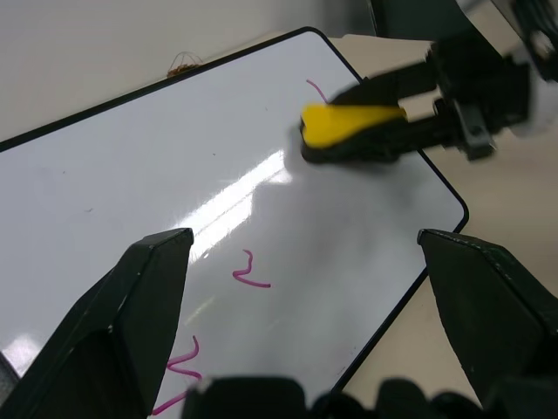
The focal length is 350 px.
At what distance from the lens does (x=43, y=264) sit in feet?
0.501

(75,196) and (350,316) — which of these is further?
(350,316)

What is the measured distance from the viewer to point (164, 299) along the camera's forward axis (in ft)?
0.259

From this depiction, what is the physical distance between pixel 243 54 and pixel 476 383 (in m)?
0.232

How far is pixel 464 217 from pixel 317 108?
0.149m

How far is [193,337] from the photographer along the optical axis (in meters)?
0.166

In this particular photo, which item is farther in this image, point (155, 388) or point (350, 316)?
point (350, 316)

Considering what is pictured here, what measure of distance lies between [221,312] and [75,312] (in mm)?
118

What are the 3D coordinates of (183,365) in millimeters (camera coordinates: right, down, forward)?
(-45, 72, 161)

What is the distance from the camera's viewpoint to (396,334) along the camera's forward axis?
207mm

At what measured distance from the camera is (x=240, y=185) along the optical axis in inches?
7.98

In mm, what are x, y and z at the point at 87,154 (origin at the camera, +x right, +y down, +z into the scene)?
(-98, -29, 176)

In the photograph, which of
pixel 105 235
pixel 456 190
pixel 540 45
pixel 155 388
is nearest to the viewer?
pixel 155 388

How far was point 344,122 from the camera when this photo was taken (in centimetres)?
21.5

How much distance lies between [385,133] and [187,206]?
11.7 centimetres

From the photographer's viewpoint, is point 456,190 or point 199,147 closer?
point 199,147

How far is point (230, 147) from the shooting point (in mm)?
209

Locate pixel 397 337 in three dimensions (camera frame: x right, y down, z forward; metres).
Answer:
(0.071, 0.076, 0.205)

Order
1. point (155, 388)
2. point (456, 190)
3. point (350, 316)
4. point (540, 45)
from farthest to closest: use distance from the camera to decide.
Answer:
1. point (456, 190)
2. point (350, 316)
3. point (540, 45)
4. point (155, 388)

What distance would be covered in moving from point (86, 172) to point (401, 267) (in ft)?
0.637

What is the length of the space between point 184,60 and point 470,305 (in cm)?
69.5

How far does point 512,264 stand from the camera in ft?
0.233

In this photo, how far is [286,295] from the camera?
190 millimetres
